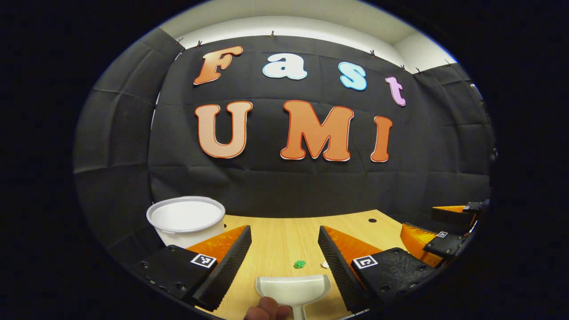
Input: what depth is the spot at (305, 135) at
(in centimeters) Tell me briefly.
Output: In this image, the depth of the spot at (305, 135) is roughly 58.0 centimeters.
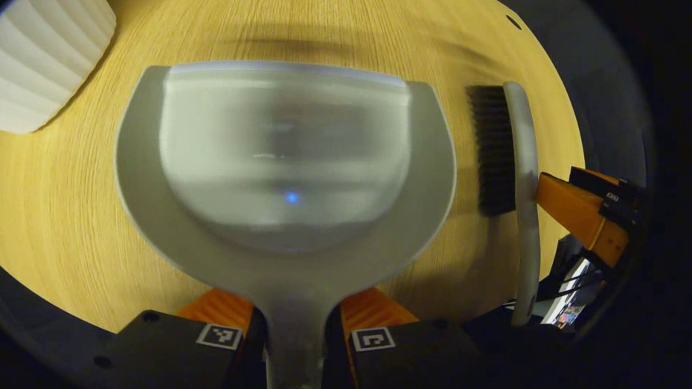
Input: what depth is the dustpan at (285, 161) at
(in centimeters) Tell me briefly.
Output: In this image, the depth of the dustpan at (285, 161) is roughly 14.1 centimeters.
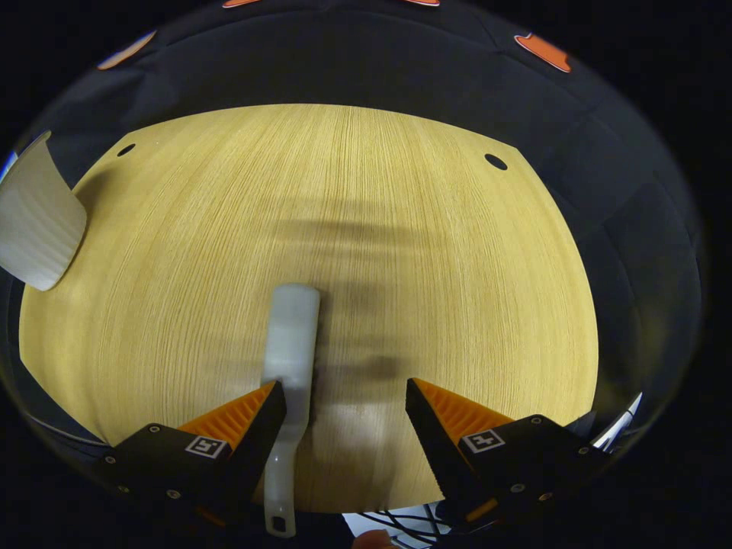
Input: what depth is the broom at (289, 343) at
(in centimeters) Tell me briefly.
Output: In this image, the depth of the broom at (289, 343) is roughly 15.6 centimeters.
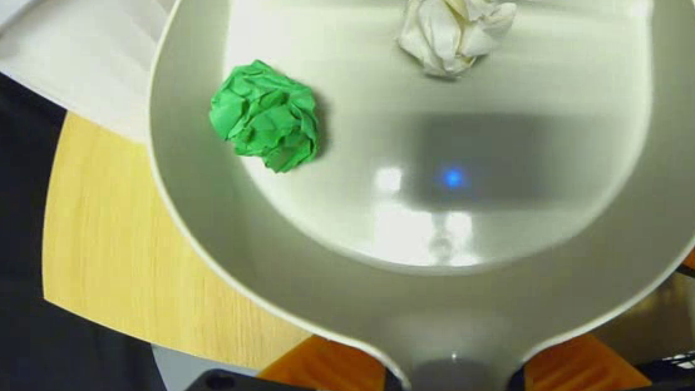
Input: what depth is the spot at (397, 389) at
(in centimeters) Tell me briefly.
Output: In this image, the depth of the spot at (397, 389) is roughly 9.2 centimeters.
